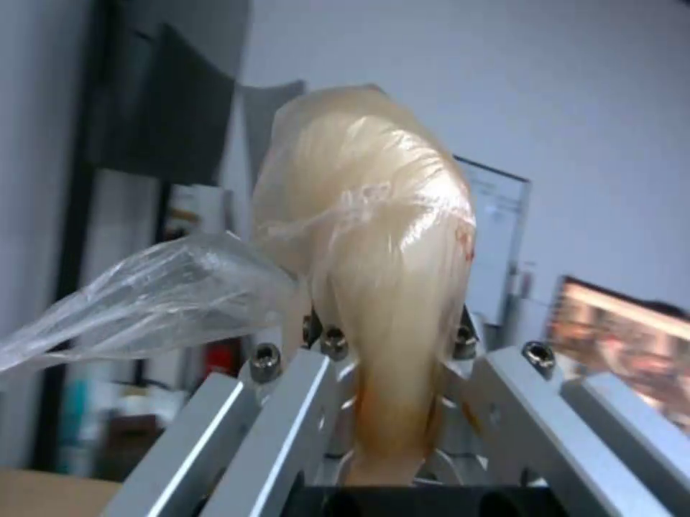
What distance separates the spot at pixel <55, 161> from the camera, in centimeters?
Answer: Approximately 77.4cm
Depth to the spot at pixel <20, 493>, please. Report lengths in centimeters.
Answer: Approximately 53.1cm
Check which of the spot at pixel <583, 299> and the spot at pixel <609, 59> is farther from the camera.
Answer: The spot at pixel <609, 59>
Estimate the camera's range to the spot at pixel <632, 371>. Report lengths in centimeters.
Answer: Approximately 106.9cm
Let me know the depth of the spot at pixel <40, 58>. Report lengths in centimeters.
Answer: Approximately 68.7cm
